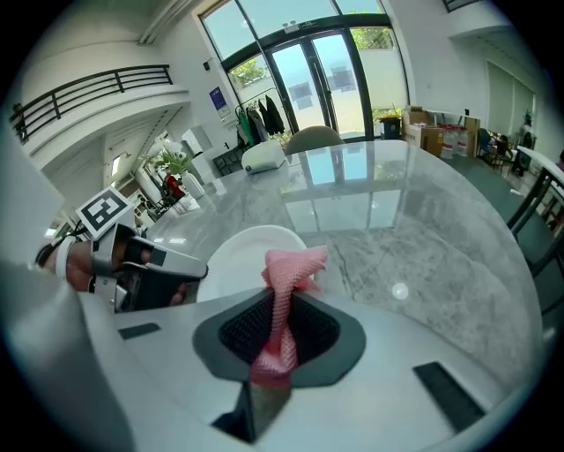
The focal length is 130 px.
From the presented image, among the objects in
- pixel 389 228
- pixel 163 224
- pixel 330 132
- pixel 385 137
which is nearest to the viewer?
pixel 389 228

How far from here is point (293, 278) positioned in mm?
99

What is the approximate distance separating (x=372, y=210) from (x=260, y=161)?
367 millimetres

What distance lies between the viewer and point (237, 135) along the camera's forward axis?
8.188ft

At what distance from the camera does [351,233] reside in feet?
0.488

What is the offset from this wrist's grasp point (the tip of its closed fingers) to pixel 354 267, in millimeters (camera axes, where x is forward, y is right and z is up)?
(12, 79, 7)

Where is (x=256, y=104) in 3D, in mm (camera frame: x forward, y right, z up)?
(2119, -510, 2334)

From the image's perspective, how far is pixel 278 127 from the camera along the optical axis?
2.233 metres

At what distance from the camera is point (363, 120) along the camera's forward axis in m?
2.122

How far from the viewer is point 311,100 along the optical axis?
2109 millimetres

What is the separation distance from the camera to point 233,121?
2.389 metres

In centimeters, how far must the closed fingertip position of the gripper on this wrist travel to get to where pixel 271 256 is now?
2.4

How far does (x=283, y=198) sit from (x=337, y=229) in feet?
0.448

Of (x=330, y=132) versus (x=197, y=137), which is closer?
(x=330, y=132)

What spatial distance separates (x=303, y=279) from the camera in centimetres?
10.4

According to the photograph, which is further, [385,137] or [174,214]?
[385,137]

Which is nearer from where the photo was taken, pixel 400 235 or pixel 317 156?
pixel 400 235

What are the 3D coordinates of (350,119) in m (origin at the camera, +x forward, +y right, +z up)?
(2.197, 1.432, 2.136)

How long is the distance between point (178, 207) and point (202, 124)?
10.837 feet

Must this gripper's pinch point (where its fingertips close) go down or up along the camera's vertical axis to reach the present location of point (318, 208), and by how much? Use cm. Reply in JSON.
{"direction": "up", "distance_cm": 7.2}

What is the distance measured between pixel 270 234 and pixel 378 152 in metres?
0.365

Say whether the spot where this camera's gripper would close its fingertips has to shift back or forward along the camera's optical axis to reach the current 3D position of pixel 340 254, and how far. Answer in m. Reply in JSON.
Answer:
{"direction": "forward", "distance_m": 0.028}

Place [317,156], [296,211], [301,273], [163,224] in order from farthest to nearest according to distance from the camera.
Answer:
[163,224], [317,156], [296,211], [301,273]

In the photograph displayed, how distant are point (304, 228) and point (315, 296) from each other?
110mm

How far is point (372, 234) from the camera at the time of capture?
0.137 meters

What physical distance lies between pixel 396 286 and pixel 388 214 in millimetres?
95

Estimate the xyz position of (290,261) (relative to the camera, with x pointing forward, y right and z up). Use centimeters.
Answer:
(11.0, 0.7, -3.5)
